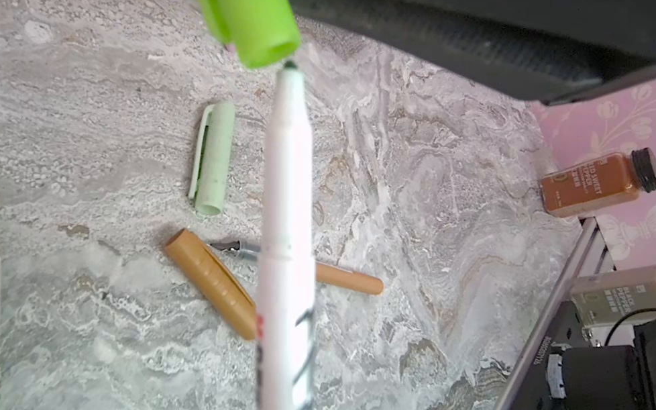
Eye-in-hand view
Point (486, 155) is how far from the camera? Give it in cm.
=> approximately 47.6 centimeters
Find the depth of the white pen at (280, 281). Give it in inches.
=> approximately 3.0 inches
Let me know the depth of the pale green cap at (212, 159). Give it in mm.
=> approximately 219 millimeters
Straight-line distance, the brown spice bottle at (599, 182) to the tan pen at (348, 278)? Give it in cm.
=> approximately 37.2 centimeters
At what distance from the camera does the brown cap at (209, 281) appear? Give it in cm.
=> approximately 20.1 centimeters
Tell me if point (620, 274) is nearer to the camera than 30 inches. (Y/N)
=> Y
